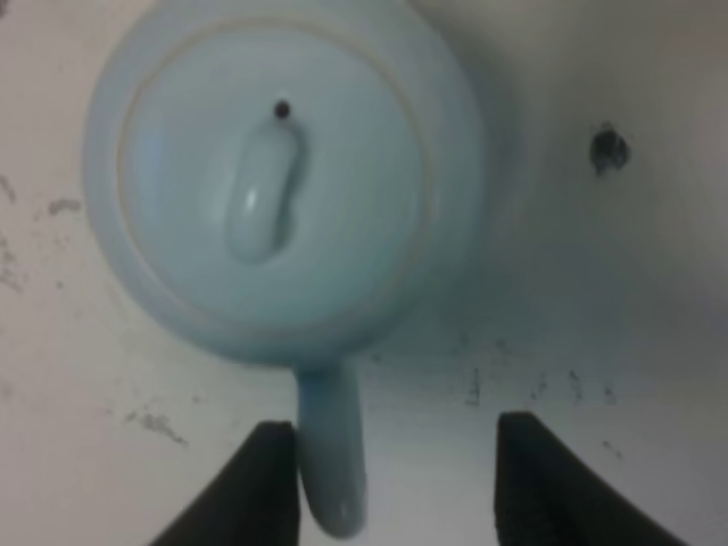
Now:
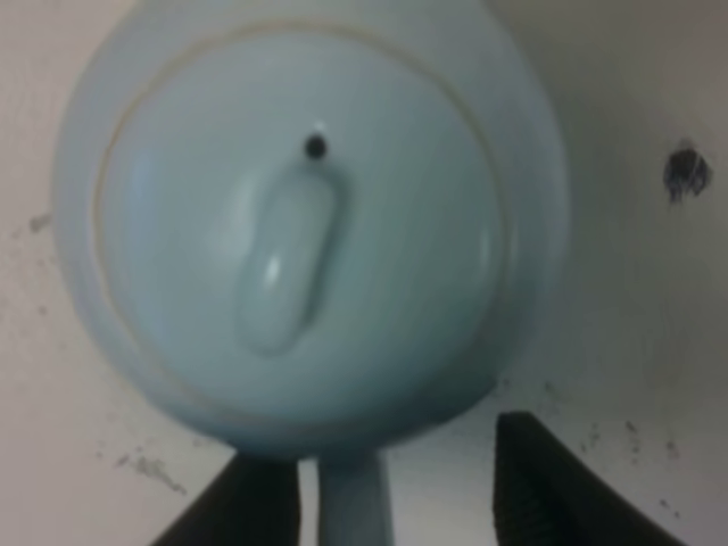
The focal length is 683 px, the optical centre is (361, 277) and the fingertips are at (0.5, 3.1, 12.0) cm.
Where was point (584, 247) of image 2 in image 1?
[524, 217]
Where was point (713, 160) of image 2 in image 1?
[632, 140]
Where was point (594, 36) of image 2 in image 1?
[526, 37]
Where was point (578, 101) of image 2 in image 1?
[514, 92]
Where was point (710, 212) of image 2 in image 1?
[631, 184]
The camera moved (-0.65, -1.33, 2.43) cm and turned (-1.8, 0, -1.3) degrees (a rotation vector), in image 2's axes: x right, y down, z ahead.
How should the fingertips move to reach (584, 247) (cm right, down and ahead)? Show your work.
In image 1: (524, 217)
Lens distortion: small
With the camera's turn undone = (524, 217) rotated by (1.8, 0, 1.3) degrees = (526, 199)
Shift in x = 526 - 584 = -58 px
Pixels from centre = 526 - 361 = 165 px
Depth = (focal length · move right - pixels from centre · move ahead) / shift = (683 · (-0.65) - 165 · 2.43) / (-58) = (-443.95 - 400.95) / (-58) = -844.9 / (-58) = 14.6 cm
Right of the camera = (x - centre x) · depth / focal length = (584 - 361) · 14.6 / 683 = 4.8 cm
Down from the camera = (y - centre y) · depth / focal length = (247 - 277) · 14.6 / 683 = -0.6 cm
Offset = (right, down, depth) - fingertips = (4.8, -0.6, 14.6) - (0.5, 3.1, 12.0) = (4.3, -3.7, 2.6) cm
Would closing now pinch that exact spot? no
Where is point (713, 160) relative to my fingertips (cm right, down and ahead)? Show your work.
In image 1: (632, 140)
Lens distortion: small
With the camera's turn undone = (632, 140) rotated by (1.8, 0, 1.3) degrees = (637, 124)
Shift in x = 637 - 713 = -76 px
Pixels from centre = 637 - 361 = 276 px
Depth = (focal length · move right - pixels from centre · move ahead) / shift = (683 · (-0.65) - 276 · 2.43) / (-76) = (-443.95 - 670.68) / (-76) = -1114.63 / (-76) = 14.7 cm
Right of the camera = (x - centre x) · depth / focal length = (713 - 361) · 14.7 / 683 = 7.6 cm
Down from the camera = (y - centre y) · depth / focal length = (160 - 277) · 14.7 / 683 = -2.5 cm
Offset = (right, down, depth) - fingertips = (7.6, -2.5, 14.7) - (0.5, 3.1, 12.0) = (7.1, -5.6, 2.7) cm
Would closing now pinch that exact spot? no
